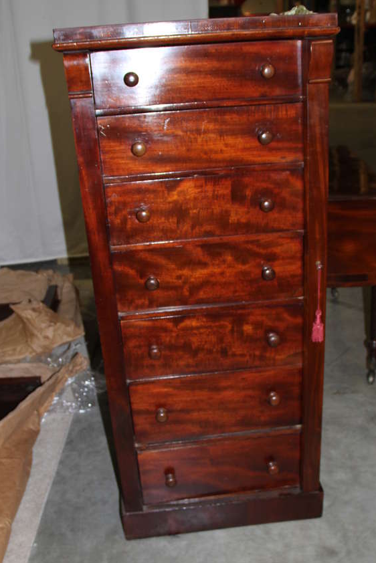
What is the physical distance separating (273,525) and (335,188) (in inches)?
41.3

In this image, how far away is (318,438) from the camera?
154 centimetres

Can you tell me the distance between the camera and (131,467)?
1519 millimetres

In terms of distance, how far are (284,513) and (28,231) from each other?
8.12 ft

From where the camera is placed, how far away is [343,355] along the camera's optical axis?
8.04 feet

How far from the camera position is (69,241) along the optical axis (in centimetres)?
357

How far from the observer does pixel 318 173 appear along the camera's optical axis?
1306mm

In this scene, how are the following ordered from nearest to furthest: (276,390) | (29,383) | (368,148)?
(276,390)
(29,383)
(368,148)

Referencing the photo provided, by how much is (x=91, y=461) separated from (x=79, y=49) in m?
1.28

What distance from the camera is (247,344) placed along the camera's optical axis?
56.6 inches

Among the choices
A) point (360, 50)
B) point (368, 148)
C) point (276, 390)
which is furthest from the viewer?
point (360, 50)

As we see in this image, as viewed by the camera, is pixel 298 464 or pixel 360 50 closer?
pixel 298 464

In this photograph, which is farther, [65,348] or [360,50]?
[360,50]

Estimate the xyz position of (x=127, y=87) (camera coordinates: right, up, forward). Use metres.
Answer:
(-0.12, 0.39, 1.21)

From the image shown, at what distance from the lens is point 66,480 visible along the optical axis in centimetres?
182

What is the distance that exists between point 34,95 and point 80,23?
1.48 ft

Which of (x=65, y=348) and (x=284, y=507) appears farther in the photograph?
(x=65, y=348)

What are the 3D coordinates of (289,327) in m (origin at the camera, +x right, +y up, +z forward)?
(0.25, -0.11, 1.44)

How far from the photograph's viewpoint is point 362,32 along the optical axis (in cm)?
841

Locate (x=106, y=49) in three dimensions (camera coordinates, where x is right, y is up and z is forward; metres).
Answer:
(-0.16, 0.46, 1.18)

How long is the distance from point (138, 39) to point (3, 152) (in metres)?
2.43

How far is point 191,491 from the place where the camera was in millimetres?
1561

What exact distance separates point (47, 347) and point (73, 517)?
834mm
